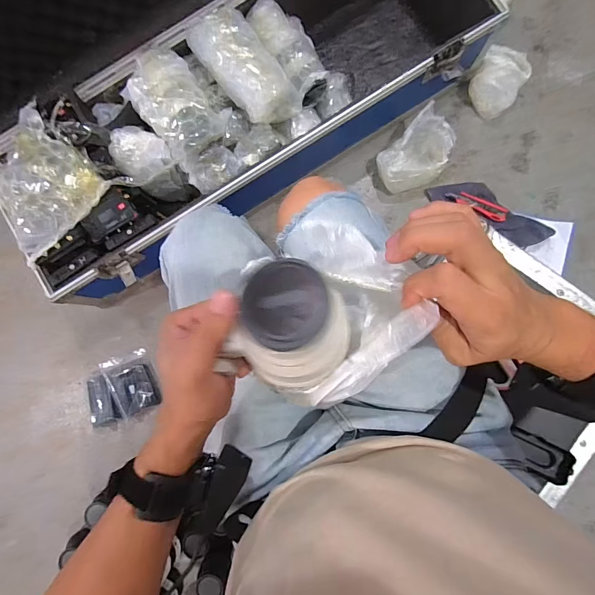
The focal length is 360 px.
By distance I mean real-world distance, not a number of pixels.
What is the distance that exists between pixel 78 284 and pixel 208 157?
381 millimetres

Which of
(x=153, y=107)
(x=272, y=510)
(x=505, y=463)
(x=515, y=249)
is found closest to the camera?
(x=272, y=510)

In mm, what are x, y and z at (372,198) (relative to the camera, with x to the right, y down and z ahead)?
(200, -263, 957)

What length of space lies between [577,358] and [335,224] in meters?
0.202

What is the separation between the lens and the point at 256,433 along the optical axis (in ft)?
1.263

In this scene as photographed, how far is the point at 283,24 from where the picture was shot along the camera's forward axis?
0.788 meters

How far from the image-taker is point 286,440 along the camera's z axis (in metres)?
0.392

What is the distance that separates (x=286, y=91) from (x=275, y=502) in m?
0.753

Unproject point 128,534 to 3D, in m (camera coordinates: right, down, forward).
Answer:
(-0.127, 0.177, 0.268)

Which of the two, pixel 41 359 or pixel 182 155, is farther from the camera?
pixel 41 359

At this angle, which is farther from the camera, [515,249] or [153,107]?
[153,107]

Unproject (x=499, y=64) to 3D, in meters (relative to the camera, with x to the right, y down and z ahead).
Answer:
(0.499, -0.576, 0.893)

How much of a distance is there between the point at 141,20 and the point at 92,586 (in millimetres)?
954

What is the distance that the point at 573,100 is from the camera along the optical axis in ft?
3.133

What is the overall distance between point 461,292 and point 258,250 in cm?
27.5

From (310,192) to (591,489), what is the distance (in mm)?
1085

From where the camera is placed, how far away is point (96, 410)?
2.850 feet

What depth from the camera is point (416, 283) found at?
9.36 inches

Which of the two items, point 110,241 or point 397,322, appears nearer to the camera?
point 397,322

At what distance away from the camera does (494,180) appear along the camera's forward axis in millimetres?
955

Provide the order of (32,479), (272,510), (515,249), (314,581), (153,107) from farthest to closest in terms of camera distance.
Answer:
(32,479)
(153,107)
(515,249)
(272,510)
(314,581)

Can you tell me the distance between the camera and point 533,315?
260 millimetres

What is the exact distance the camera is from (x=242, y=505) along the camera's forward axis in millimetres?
379
